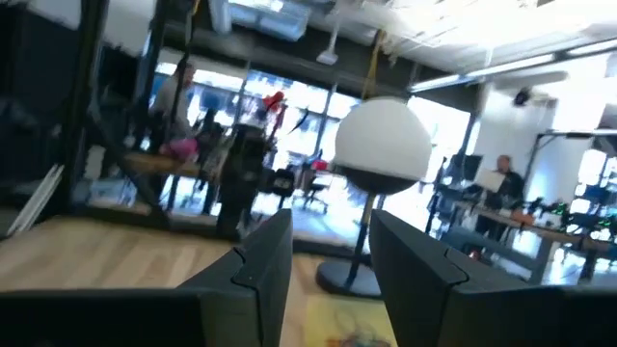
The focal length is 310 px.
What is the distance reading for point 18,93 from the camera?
7.444 ft

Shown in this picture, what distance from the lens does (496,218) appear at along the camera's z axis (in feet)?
11.21

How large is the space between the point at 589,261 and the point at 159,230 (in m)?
3.86

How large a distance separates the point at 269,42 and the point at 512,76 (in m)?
3.63

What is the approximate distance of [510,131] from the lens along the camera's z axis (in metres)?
4.39

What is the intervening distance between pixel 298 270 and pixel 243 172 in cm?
25.6

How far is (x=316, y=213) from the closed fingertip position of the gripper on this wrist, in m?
4.95

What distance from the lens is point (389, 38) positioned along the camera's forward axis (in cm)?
456.0

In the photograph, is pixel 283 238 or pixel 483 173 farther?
pixel 483 173

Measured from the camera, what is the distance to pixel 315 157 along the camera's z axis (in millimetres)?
5064

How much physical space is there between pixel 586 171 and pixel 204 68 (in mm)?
5220

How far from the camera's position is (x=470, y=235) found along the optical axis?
3426 mm

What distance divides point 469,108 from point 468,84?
39.1 centimetres

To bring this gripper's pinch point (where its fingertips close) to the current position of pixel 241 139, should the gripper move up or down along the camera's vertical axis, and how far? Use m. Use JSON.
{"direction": "up", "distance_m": 0.085}

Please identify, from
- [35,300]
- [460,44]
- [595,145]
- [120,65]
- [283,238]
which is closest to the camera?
[35,300]

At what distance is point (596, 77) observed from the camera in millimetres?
3808

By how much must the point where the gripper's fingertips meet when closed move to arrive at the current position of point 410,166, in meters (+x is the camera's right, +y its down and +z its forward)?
(0.179, -0.029, 0.466)

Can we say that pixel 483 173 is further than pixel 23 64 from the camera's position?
Yes

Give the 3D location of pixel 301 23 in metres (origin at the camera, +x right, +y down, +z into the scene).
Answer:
(-0.078, -2.239, 4.723)

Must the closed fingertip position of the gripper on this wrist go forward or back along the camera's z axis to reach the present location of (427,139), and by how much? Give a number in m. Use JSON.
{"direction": "forward", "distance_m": 0.485}

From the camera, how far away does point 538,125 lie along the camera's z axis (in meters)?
4.17

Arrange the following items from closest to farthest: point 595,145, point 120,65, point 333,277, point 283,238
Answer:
point 283,238, point 333,277, point 120,65, point 595,145

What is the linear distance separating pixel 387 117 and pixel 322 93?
181.49 inches

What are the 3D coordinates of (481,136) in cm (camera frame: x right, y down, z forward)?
(261.5, -53.3, 466.5)

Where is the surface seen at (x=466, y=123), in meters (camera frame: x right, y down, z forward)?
(2.559, -0.773, 5.011)

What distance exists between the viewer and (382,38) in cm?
458.8
